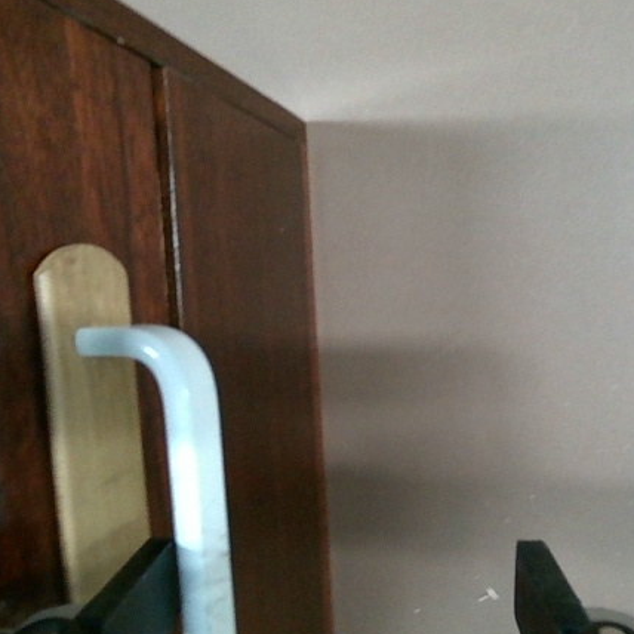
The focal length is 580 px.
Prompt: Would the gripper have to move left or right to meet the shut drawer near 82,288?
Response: Left.

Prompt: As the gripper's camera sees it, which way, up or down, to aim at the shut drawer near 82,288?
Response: Up.

